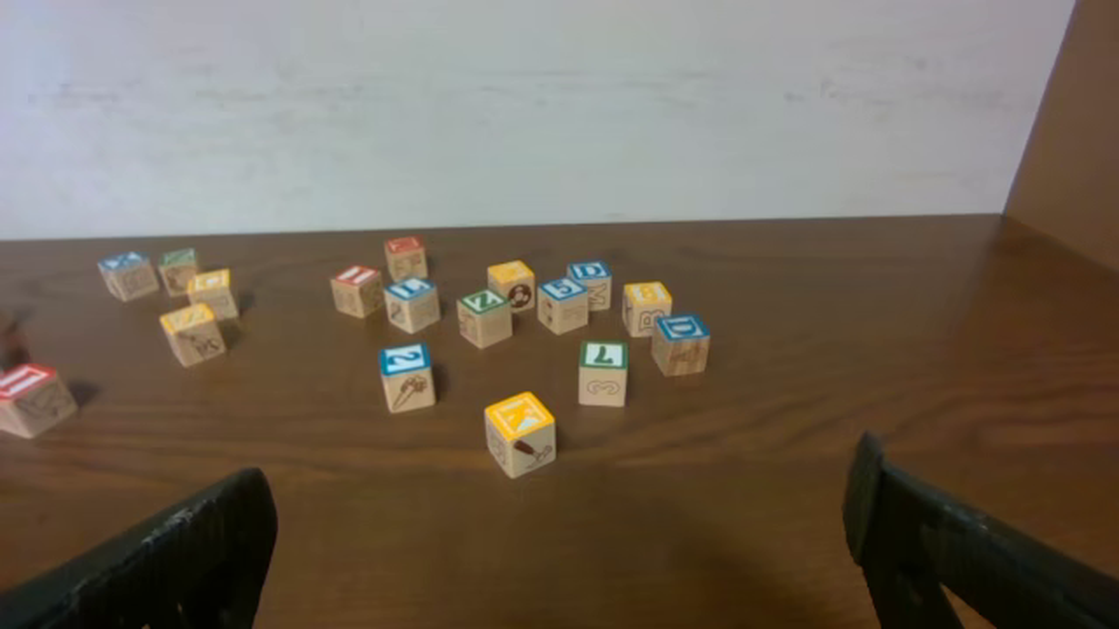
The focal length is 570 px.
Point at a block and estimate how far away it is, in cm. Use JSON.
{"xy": [518, 418], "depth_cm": 31.0}
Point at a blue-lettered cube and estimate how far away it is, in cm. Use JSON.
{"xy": [562, 299], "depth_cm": 42.3}
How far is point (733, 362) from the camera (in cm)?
40.1
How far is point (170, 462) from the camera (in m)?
0.329
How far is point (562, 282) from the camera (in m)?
0.444
